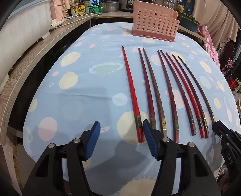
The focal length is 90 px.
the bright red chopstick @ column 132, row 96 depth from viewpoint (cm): 15
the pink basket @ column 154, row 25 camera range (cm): 25
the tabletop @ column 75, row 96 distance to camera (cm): 15
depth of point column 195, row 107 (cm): 14
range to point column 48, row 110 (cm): 14
